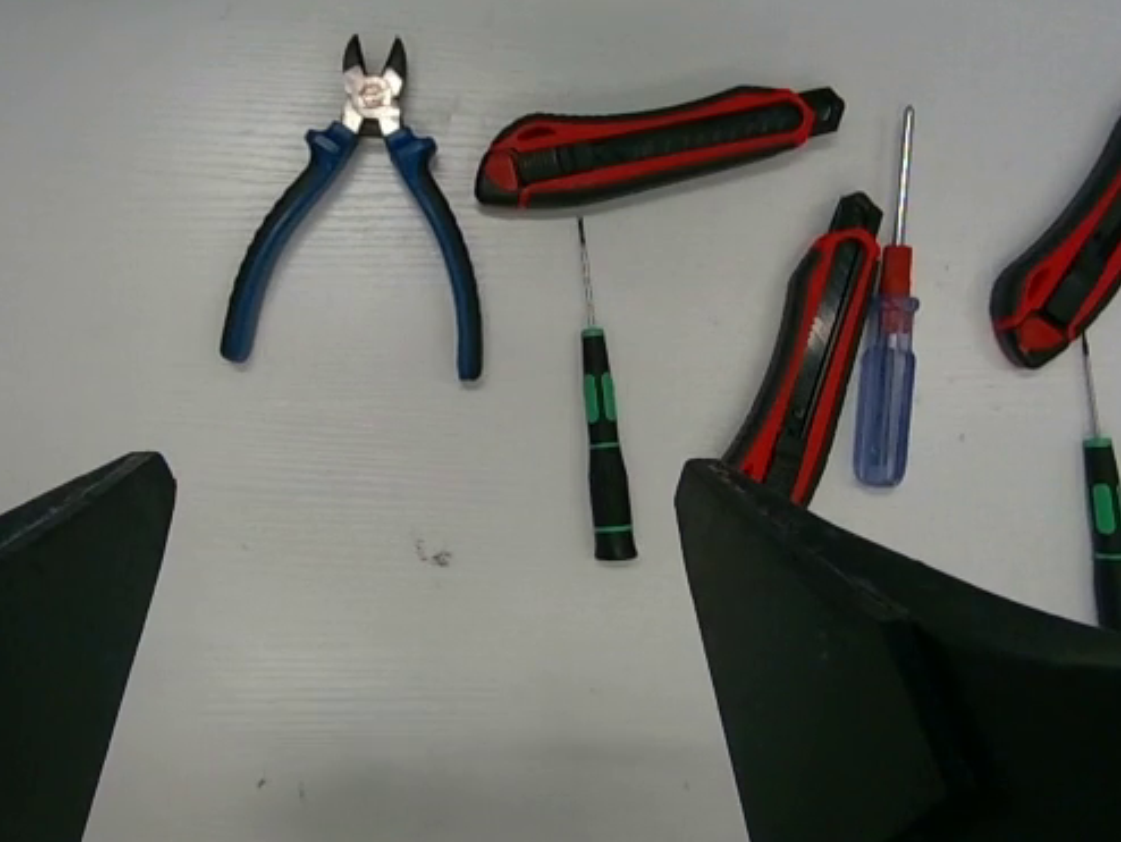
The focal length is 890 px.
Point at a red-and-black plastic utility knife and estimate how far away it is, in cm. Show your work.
Position in the image: (784, 445)
Endpoints: (781, 330), (854, 357)
Size in the image = sqrt((854 - 781)^2 + (357 - 330)^2) = 78 px
Actual size ≈ 3.2 cm
Distance from the camera = focal length * actual size / size in the image = 890 * 3.2 / 78 = 36.5 cm
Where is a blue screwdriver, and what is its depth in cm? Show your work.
Position in the image: (888, 361)
Endpoints: (878, 487), (908, 107)
Size in the image = sqrt((908 - 878)^2 + (487 - 107)^2) = 381 px
Actual size ≈ 16.7 cm
Distance from the camera = focal length * actual size / size in the image = 890 * 16.7 / 381 = 39.0 cm
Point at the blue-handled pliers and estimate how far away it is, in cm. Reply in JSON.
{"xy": [375, 98], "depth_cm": 38.5}
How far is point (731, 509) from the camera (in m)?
0.123
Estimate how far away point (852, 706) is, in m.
0.086
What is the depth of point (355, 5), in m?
0.391
